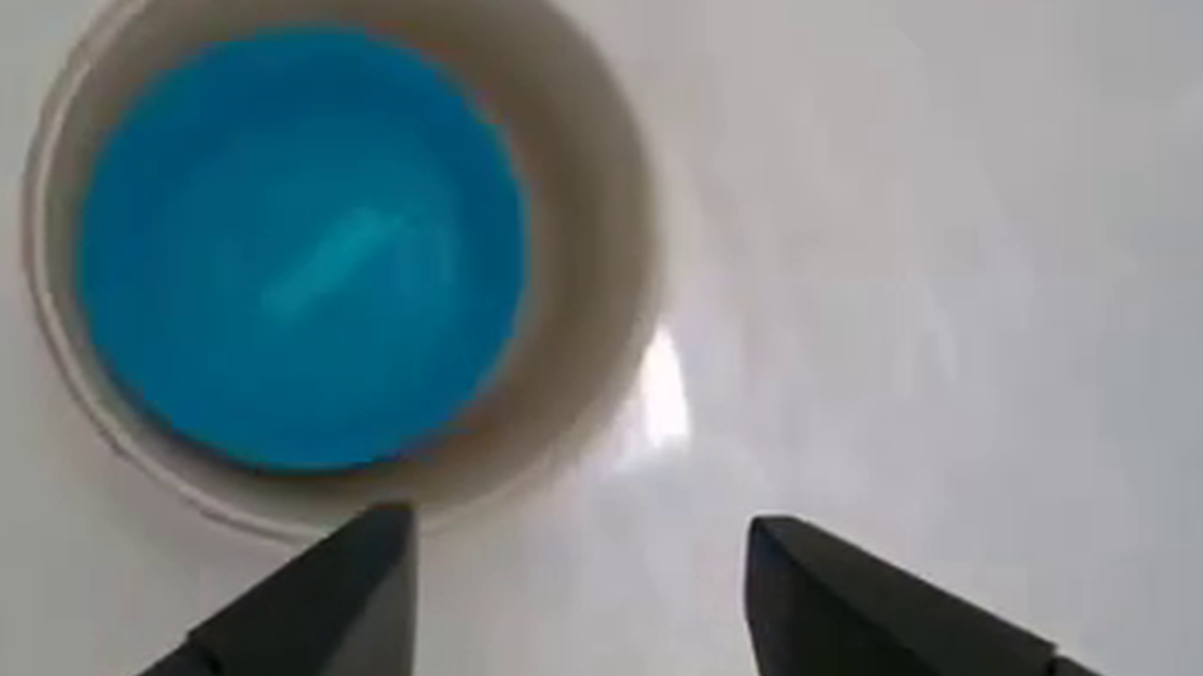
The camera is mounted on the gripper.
Q1. If this photo were flipped left-to-right, on which side would the blue bowl at (305, 260) appear, right or left?
a. left
b. right
A1. b. right

Q2. Is more or less of the blue bowl at (305, 260) found on the photo's left half than on its right half?
a. less
b. more
A2. b. more

